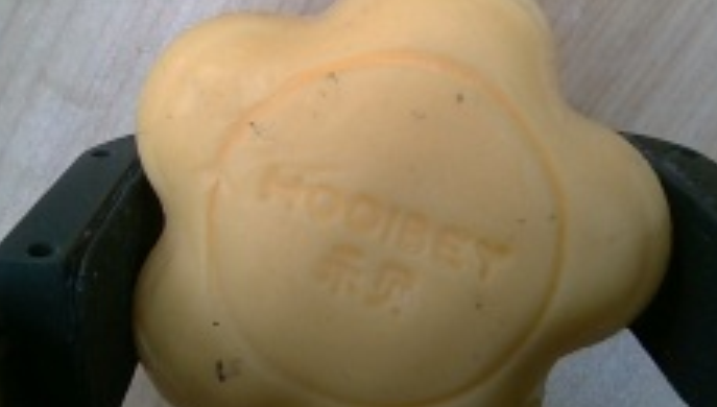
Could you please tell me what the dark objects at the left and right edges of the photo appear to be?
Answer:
They appear to be the jaws of the gripper.
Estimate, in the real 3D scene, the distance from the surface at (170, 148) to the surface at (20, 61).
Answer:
58 millimetres.
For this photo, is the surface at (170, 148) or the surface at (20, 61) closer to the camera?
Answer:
The surface at (170, 148).
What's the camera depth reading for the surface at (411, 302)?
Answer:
64 millimetres.
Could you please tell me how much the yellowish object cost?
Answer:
Sorry, the photo can't tell.
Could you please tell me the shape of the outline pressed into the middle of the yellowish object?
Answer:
A circle
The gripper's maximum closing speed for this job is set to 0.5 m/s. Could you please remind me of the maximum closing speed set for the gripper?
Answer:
The gripper's maximum closing speed is set to 0.5 m/s.
